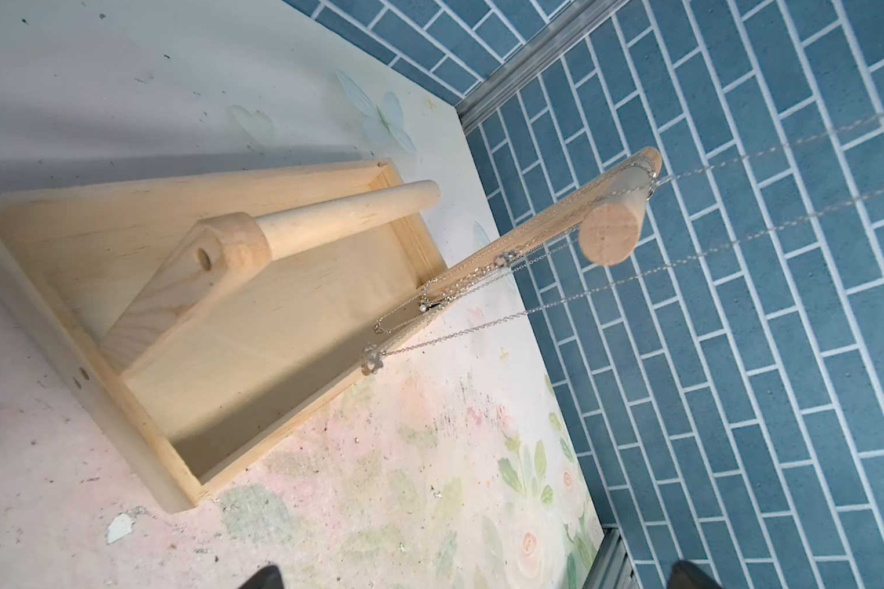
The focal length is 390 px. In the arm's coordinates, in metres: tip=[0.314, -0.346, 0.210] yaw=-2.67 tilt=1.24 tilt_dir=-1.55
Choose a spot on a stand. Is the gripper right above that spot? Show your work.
Stand: pixel (71, 359)
Going straight down, the gripper lands at: (170, 588)
Error right in the picture ~ -0.078 m
Error up in the picture ~ 0.082 m
Picture right, in the arm's axes = (cos(yaw), sin(yaw)) = (cos(-2.67), sin(-2.67)) = (-0.891, -0.454)
Picture up, in the arm's axes = (-sin(yaw), cos(yaw)) = (0.454, -0.891)
Move = error right * picture right + error up * picture up = -0.078 * (-0.891, -0.454) + 0.082 * (0.454, -0.891) = (0.107, -0.038) m
New position = tip + move = (0.314, -0.346) + (0.107, -0.038) = (0.421, -0.384) m
Distance to move = sqrt(0.107**2 + (-0.038)**2) = 0.114 m
Lined up (within 0.02 m)? 0.114 >= 0.02, so no
